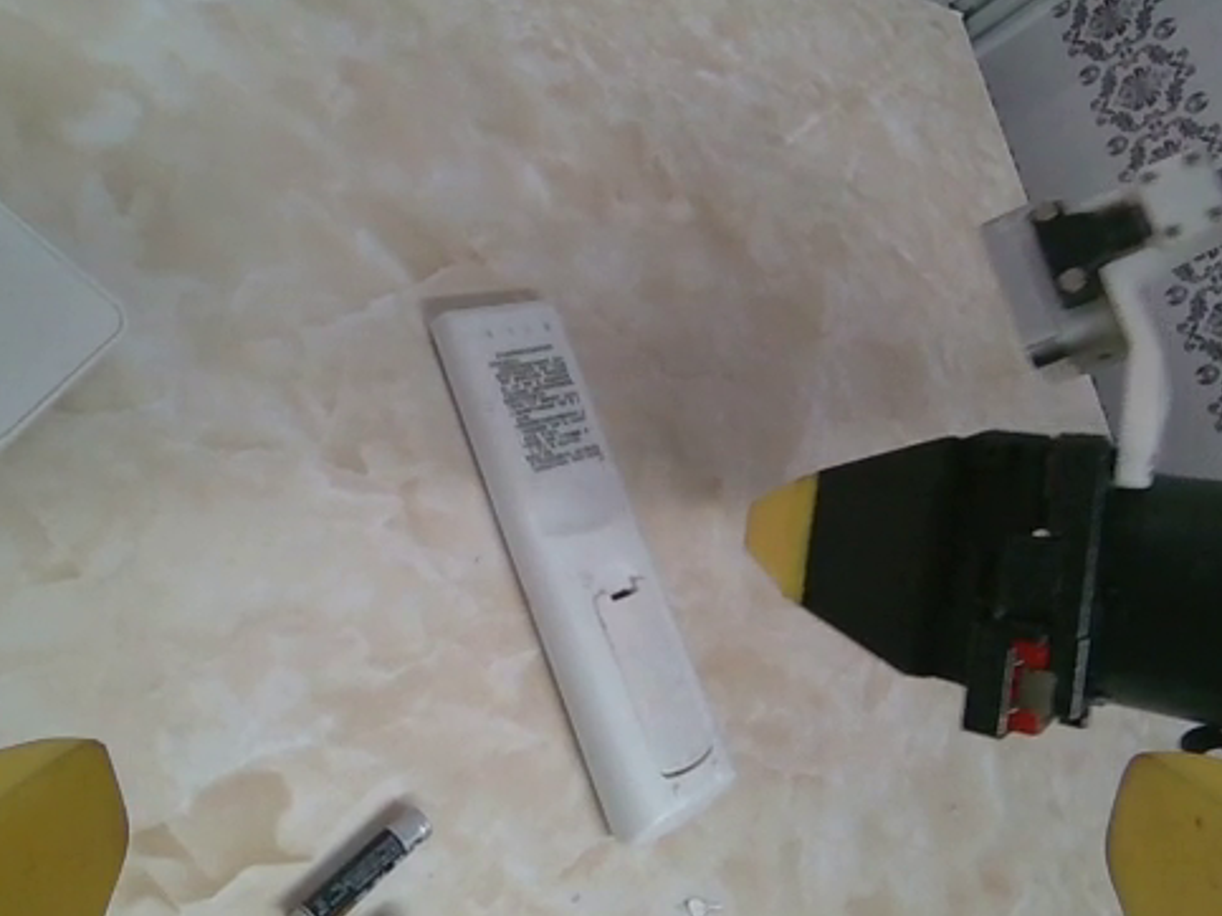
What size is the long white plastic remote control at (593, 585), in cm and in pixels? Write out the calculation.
Actual span ≈ 18.2 cm
Opposite edges: (492, 308), (680, 824)
Span in the image = √((680 − 492)² + (824 − 308)²) = 549 px
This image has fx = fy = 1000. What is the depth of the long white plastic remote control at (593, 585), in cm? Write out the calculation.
Distance = focal length × actual span ÷ span in the image = 1000 × 18.2 ÷ 549 = 33.2 cm
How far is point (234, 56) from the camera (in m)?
0.33
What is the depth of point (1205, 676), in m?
0.21
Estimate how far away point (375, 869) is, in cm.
26.1
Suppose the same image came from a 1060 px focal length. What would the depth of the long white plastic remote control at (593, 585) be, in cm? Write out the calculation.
Distance = focal length × actual span ÷ span in the image = 1060 × 18.2 ÷ 549 = 35.1 cm
